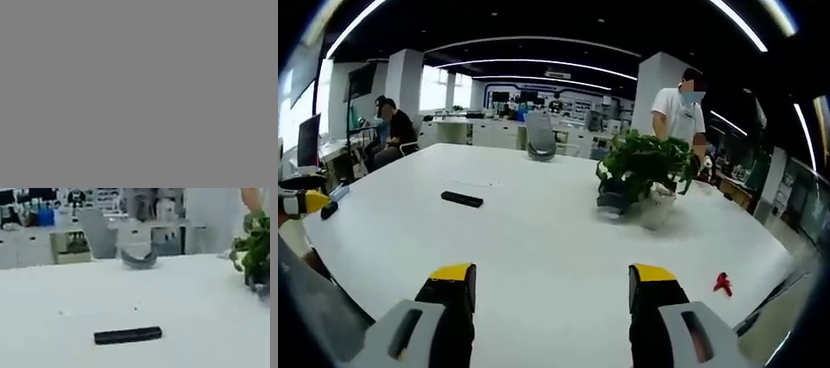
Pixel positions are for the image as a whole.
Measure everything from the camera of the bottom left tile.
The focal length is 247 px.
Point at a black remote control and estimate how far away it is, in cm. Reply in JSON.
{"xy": [128, 335], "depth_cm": 52.4}
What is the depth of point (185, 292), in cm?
80.2
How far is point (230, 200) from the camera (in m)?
2.720
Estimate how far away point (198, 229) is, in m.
3.230
